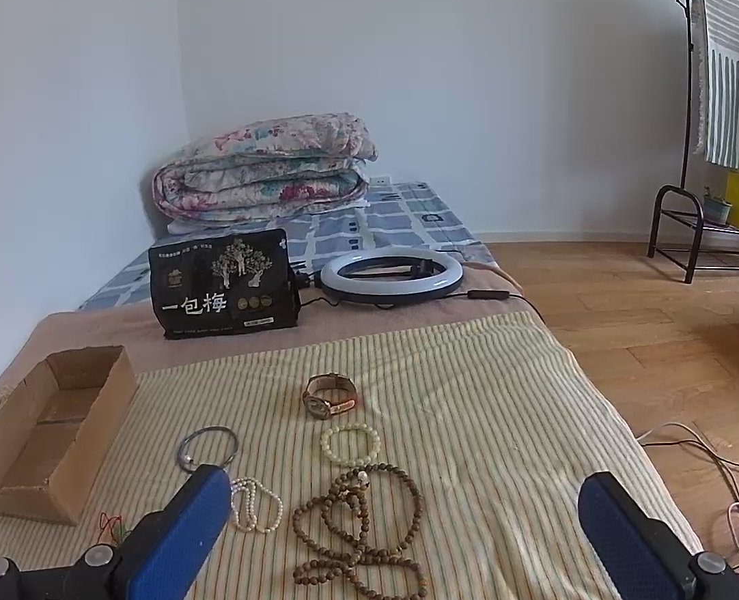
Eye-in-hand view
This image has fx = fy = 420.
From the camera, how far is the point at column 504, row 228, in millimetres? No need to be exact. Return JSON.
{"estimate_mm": 1935}
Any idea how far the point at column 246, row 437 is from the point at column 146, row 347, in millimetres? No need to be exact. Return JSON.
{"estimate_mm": 324}
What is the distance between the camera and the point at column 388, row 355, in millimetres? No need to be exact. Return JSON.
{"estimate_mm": 542}
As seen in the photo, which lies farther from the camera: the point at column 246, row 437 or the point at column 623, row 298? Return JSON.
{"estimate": "point at column 623, row 298"}
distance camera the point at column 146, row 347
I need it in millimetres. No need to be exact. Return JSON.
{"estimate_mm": 627}
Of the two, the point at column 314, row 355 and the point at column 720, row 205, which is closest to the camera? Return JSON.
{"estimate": "point at column 314, row 355"}
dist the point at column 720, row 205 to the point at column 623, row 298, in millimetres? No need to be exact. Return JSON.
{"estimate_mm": 814}
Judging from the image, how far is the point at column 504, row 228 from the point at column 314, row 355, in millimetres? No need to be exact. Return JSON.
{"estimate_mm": 1613}
